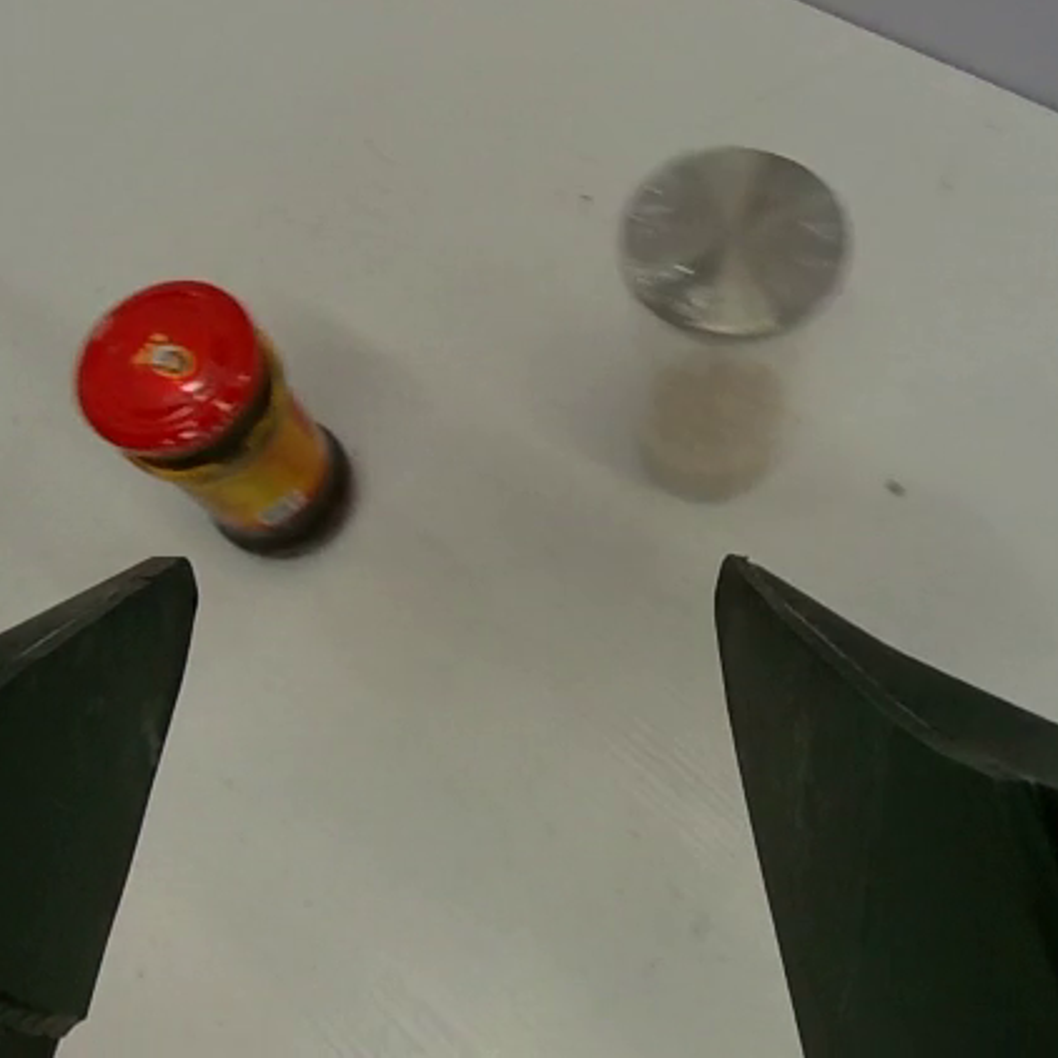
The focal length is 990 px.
How wide do my fingers need to spread to hold the silver lid (m)? If it isn't there, say 'none'.
Answer: approx. 0.067 meters
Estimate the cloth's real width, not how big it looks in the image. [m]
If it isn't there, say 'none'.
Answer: none
